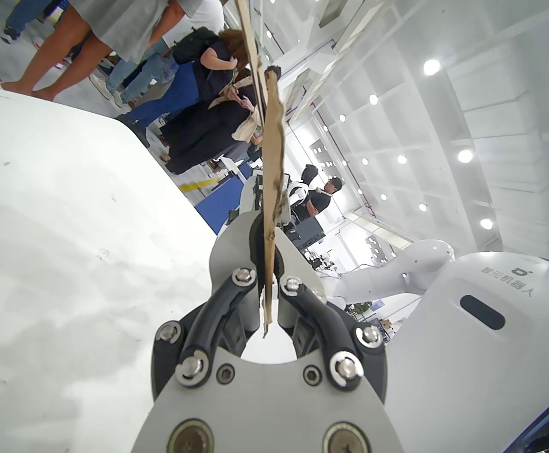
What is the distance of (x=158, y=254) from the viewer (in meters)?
0.405

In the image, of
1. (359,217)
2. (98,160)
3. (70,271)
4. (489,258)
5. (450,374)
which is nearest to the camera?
(70,271)

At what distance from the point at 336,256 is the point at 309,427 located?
6802mm

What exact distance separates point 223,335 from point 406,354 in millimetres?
403

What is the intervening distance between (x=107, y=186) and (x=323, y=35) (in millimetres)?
5277

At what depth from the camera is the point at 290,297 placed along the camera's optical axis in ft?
0.270

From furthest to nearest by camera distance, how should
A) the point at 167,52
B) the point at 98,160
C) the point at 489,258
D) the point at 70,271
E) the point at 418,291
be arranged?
1. the point at 167,52
2. the point at 418,291
3. the point at 98,160
4. the point at 489,258
5. the point at 70,271

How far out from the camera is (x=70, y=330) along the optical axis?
0.675ft

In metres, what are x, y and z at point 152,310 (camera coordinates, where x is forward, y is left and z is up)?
(0.317, 0.180, -0.124)

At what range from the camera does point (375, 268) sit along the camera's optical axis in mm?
579

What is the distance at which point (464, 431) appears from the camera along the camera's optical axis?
225 millimetres

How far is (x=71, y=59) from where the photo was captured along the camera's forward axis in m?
1.703

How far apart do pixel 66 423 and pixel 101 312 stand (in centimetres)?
11.8

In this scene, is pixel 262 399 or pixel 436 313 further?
pixel 436 313

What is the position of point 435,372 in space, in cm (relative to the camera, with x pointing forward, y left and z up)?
(28.4, -25.2, -21.0)

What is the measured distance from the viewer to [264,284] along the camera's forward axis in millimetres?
110

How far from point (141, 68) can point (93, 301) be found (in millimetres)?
2929

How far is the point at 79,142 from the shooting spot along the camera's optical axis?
0.381m

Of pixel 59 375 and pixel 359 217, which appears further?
pixel 359 217

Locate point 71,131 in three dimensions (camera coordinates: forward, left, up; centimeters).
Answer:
(37.6, 38.4, 19.7)

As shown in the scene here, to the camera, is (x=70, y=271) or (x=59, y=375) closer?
(x=59, y=375)

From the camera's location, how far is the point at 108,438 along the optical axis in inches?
6.94

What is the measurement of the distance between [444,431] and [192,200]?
2707 mm
